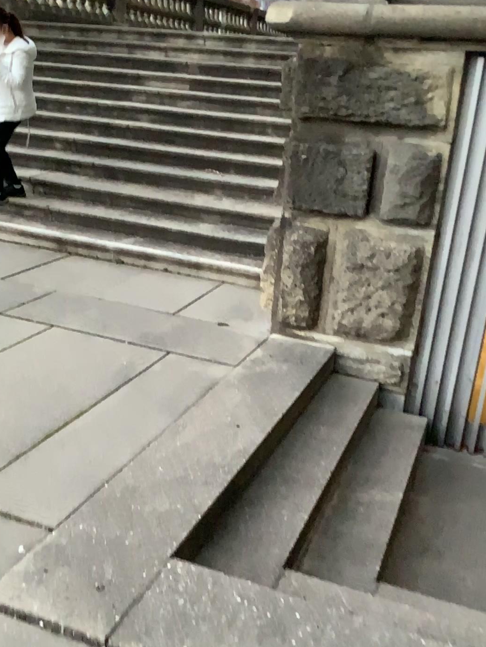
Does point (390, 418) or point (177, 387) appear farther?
point (390, 418)

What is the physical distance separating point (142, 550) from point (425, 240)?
238cm

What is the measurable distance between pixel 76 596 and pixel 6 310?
262 cm

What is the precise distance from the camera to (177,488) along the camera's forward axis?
8.94ft

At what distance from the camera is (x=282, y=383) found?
375 cm

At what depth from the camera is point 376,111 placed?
384 cm

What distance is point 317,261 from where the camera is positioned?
4.18m

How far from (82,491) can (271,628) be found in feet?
3.02

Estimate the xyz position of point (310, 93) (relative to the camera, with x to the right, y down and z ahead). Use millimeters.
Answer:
(353, -1208, 3945)

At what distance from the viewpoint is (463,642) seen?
212 centimetres

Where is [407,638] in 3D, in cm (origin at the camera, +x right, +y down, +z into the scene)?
(47, 89, 207)

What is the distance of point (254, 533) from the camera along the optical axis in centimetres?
272

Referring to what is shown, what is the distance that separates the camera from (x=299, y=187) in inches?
161

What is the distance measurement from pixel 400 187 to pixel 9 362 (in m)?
2.20

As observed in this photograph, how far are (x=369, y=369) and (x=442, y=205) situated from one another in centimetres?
99

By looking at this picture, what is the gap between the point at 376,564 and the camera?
2.92 metres

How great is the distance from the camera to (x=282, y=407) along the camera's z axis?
11.5ft

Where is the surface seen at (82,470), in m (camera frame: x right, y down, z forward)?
(-0.61, 0.56, 2.79)

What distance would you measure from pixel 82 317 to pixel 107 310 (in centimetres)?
20
